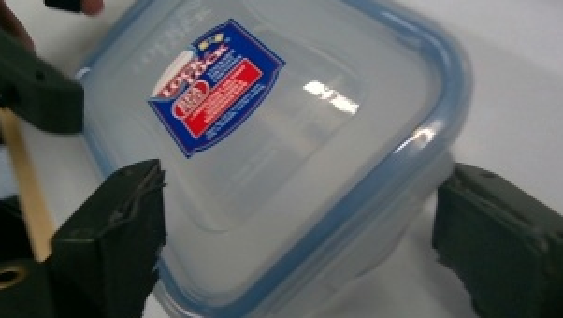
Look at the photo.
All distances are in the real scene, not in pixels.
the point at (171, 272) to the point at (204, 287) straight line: 1.1 cm.
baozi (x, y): Baozi not found.
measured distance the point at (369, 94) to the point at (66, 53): 23.7 cm.
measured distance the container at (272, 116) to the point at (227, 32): 3.6 cm.
